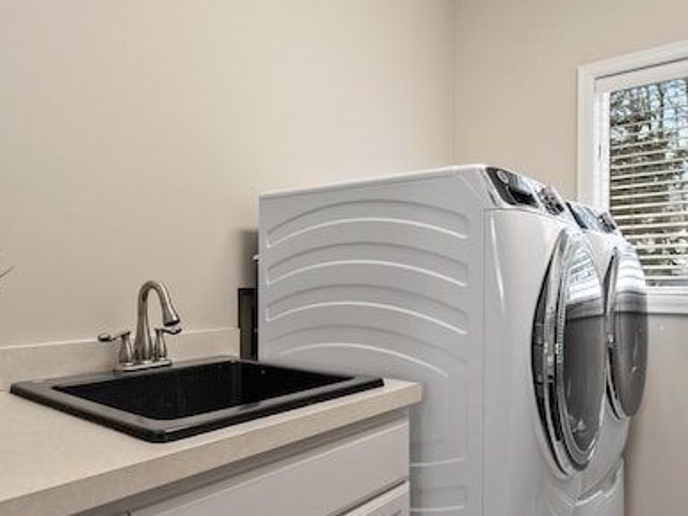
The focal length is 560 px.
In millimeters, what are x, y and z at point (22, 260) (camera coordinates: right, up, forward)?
(-772, -5, 1257)

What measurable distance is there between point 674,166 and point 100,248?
244cm

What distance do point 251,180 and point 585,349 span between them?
3.78 ft

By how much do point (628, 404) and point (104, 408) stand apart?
2.00 meters

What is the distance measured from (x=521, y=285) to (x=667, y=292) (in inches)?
62.0

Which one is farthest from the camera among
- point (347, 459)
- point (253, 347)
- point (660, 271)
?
point (660, 271)

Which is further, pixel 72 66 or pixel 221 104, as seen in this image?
pixel 221 104

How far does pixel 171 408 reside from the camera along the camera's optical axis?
1.43 metres

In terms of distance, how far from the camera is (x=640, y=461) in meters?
2.59

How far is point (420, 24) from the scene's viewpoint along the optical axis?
9.81ft

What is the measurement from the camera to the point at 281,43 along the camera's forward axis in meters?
2.09

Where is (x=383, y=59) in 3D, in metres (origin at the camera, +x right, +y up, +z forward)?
(0.16, 0.90, 2.69)

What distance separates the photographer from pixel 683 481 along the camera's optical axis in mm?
2507

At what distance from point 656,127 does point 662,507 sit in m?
1.64

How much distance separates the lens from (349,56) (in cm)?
247

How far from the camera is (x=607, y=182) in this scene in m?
2.82

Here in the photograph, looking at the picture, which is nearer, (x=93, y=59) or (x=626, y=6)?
(x=93, y=59)

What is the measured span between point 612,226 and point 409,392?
1.38 metres

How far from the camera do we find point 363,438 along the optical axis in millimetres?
1214

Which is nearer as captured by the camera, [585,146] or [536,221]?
[536,221]

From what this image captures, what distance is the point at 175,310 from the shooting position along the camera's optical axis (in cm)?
150

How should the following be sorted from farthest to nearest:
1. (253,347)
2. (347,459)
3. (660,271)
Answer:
(660,271) → (253,347) → (347,459)

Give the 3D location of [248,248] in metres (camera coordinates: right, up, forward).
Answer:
(-0.33, 0.03, 1.89)
